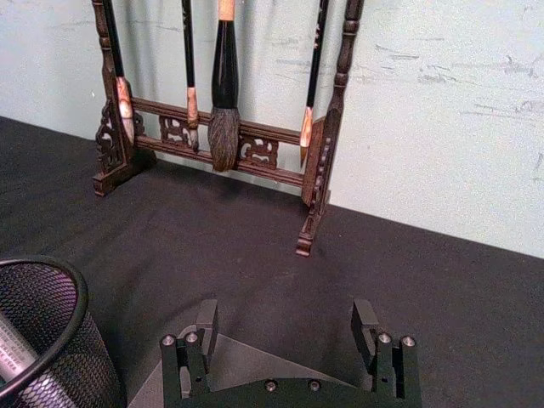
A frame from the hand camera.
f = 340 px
Input: Find the depth of the surface at (255,105). No need to be exact. Don't use digits.
Output: thirty-eight centimetres
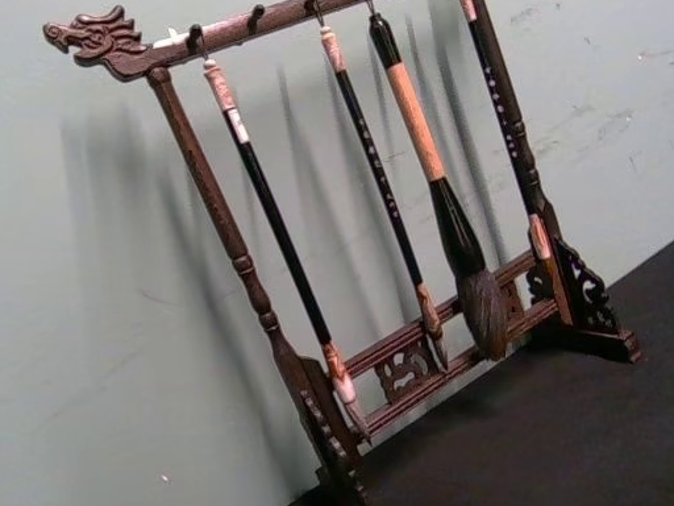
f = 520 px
Input: Find the depth of the surface at (660,19). No need to be exact. Don't use digits.
Output: forty-eight centimetres
